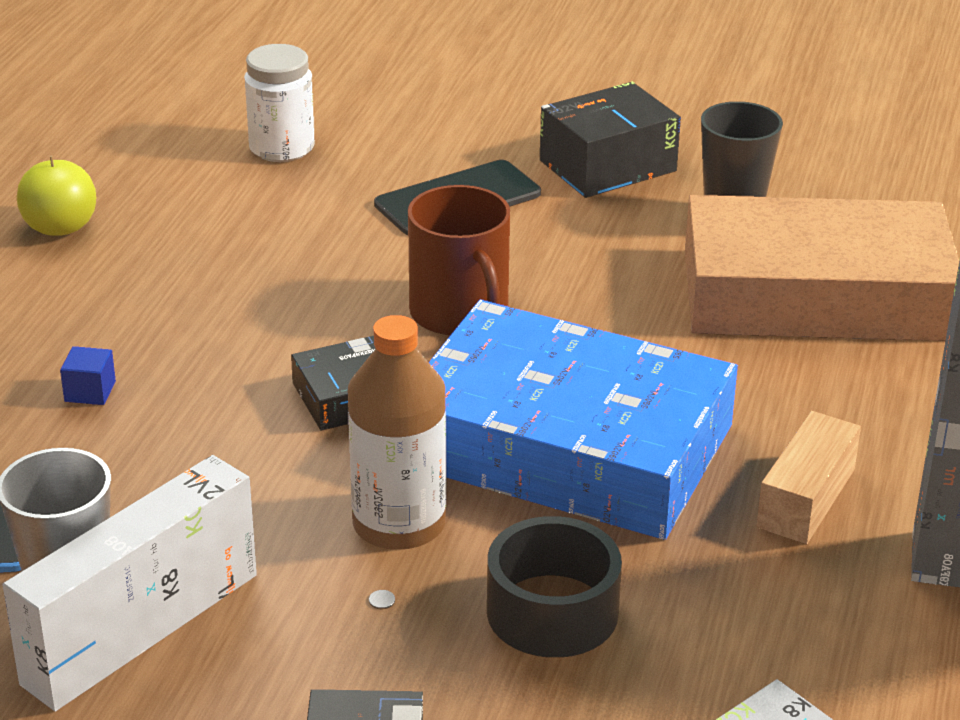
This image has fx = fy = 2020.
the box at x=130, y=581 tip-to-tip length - 0.19 m.
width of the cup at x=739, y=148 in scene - 0.06 m.
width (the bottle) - 0.07 m.
